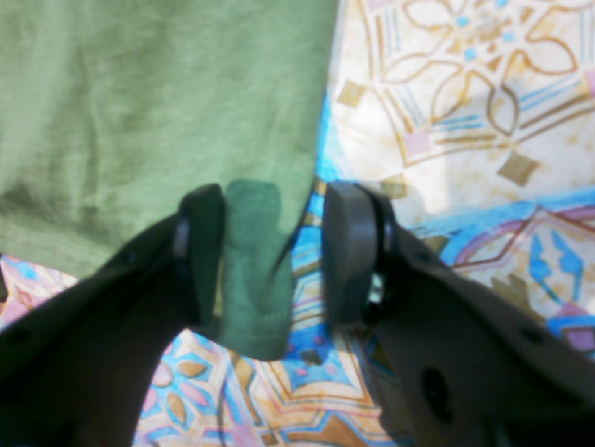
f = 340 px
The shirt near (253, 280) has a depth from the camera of 5 in.
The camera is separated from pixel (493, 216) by 4 in.
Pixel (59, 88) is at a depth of 5 in.
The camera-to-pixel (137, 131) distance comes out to 5 in.
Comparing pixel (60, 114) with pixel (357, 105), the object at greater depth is pixel (60, 114).
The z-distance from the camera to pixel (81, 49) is 5 in.
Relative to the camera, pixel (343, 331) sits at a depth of 5 in.
